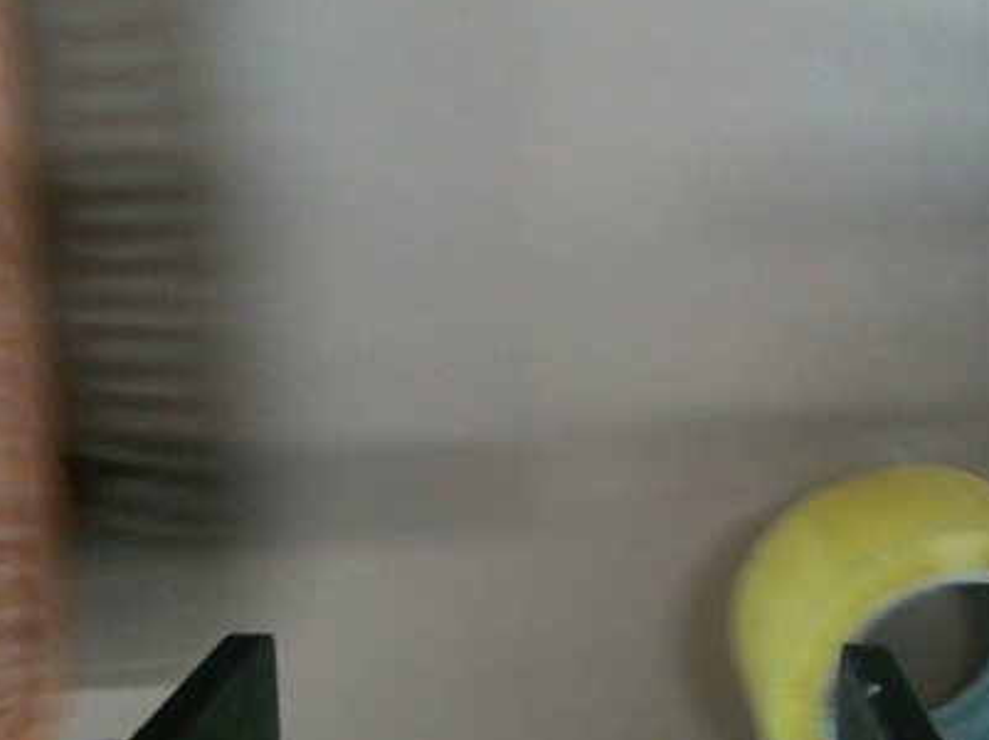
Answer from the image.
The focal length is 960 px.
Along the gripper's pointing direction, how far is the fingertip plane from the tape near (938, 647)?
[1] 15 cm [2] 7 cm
1

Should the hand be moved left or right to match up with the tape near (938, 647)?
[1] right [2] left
1

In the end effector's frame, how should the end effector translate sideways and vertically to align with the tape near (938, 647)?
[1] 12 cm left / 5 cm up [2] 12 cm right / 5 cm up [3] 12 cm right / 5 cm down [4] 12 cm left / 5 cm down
3

